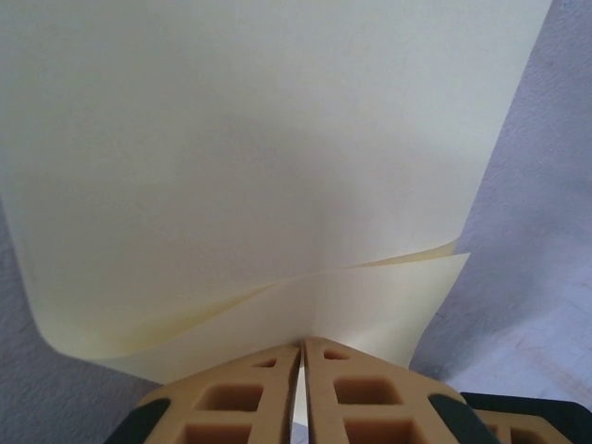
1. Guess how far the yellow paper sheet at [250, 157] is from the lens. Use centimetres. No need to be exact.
6 centimetres
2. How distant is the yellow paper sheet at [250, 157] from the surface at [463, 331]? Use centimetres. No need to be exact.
12 centimetres
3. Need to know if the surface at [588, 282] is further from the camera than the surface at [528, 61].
yes
